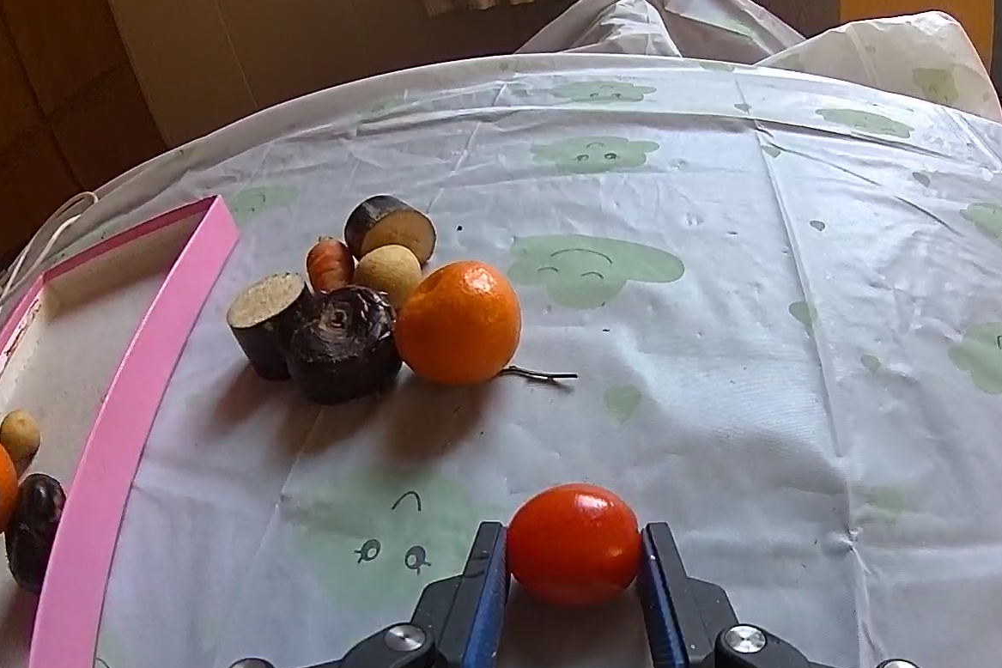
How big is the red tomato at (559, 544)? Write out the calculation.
True size ≈ 3.0 cm
Opposite edges: (507, 544), (640, 544)
Size in the image = 640 - 507 = 133 px
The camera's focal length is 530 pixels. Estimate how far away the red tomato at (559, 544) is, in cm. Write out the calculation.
Depth = focal length * true size / size in the image = 530 * 3.0 / 133 = 12.0 cm
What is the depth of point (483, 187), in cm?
24.8
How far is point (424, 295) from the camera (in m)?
0.15
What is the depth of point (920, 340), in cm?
16.4
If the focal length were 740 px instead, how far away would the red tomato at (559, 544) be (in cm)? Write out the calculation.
Depth = focal length * true size / size in the image = 740 * 3.0 / 133 = 16.7 cm
